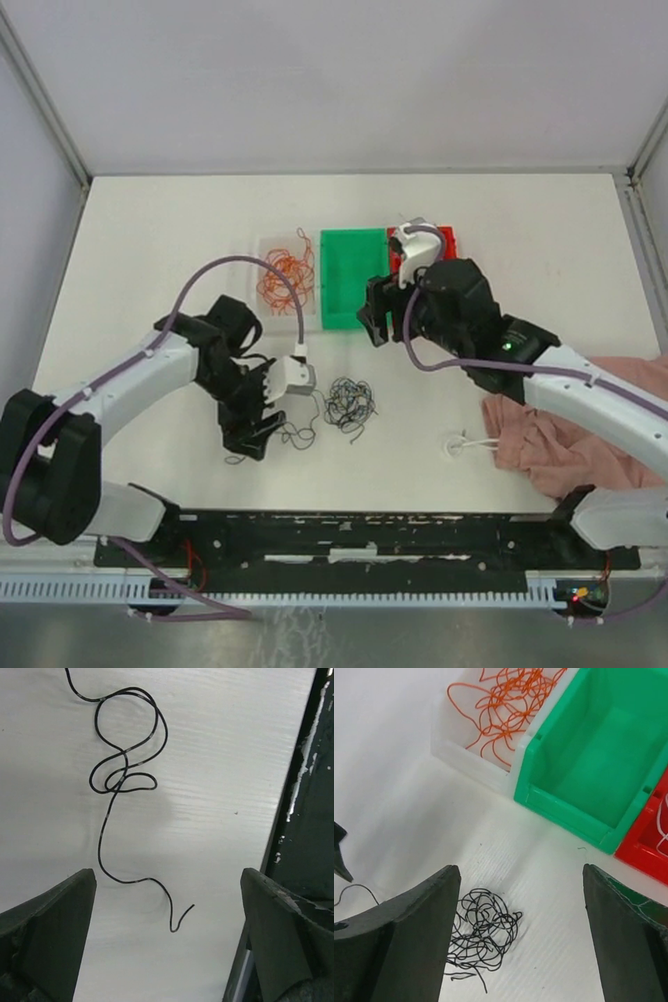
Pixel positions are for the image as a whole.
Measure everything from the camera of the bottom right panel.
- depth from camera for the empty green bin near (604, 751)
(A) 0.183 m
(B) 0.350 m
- (B)
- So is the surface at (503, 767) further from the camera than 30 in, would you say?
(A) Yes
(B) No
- (B)
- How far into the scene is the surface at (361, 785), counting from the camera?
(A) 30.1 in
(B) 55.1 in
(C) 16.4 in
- (C)
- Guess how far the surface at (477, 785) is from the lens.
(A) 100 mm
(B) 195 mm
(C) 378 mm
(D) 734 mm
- (C)
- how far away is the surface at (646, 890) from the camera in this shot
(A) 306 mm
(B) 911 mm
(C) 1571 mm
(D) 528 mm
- (A)
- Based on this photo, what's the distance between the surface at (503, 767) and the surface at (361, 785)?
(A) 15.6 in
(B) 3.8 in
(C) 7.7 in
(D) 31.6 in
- (C)
